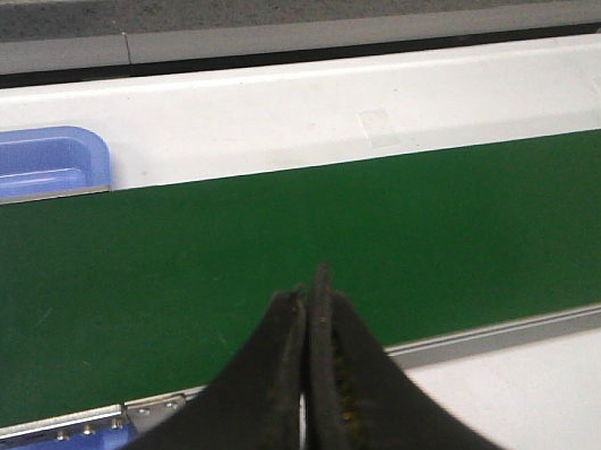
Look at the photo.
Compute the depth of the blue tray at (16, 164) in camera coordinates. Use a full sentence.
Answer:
From the viewpoint of this photo, the blue tray at (16, 164) is 46.1cm away.
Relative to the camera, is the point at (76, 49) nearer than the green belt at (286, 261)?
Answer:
No
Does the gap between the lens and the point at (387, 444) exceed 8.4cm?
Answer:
No
